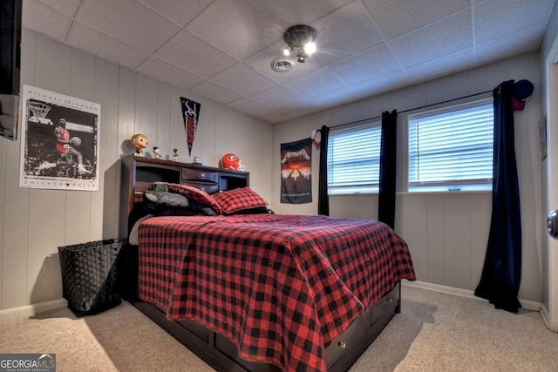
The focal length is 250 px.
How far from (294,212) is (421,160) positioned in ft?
6.44

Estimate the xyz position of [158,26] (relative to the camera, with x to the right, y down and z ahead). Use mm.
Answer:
(-976, -1289, 2043)

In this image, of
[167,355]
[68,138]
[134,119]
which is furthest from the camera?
[134,119]

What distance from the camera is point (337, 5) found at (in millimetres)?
1828

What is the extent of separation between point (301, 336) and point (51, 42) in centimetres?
305

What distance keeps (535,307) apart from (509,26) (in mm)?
2370

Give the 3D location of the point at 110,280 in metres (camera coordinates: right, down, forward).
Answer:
(-1.40, 0.79, 2.10)

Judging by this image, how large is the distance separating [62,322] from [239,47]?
2.65 meters

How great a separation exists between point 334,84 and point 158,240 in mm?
2528

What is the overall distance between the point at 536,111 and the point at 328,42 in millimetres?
2001

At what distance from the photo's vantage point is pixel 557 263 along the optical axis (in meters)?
1.82

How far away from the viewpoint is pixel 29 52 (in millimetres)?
2100

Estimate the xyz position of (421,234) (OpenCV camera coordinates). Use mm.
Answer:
(1627, 557, 2885)

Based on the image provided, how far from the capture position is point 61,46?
7.46 ft

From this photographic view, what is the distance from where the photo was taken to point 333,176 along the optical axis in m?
3.73

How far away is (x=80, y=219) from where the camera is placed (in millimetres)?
2350

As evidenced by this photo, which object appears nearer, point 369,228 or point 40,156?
point 369,228

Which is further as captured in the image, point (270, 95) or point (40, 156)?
point (270, 95)

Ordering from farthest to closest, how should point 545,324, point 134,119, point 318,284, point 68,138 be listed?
point 134,119
point 68,138
point 545,324
point 318,284

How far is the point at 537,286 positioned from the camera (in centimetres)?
222

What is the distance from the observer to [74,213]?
2.32m

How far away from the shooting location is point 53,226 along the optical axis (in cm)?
220

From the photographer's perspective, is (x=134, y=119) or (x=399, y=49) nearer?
(x=399, y=49)
